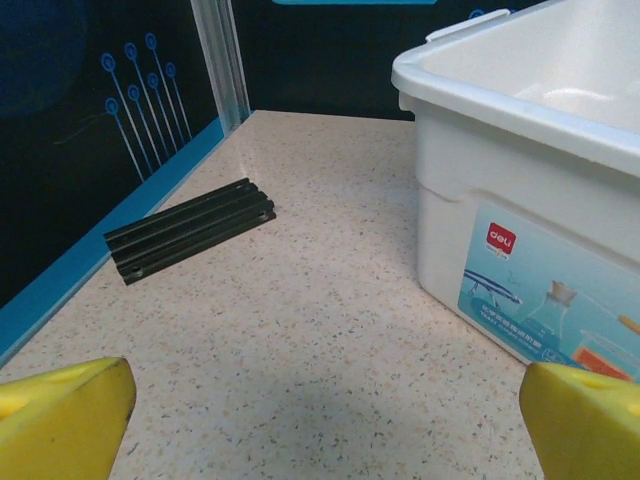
The surface at (189, 162) is more remote from the camera than the surface at (413, 311) by 9.4 inches.
The additional distance from the camera to the black ridged strip @ (190, 230), beyond the white bin @ (520, 200), is 7.1 inches.
The picture puts the surface at (240, 310) at a depth of 12.1 inches.
Looking through the camera, the surface at (322, 382) is about 10.1 inches away.
From where the picture was taken, the surface at (491, 257) is about 8.7 inches away.
Comparing the surface at (610, 416) and the surface at (539, 122), the smaller distance from the camera belongs to the surface at (610, 416).
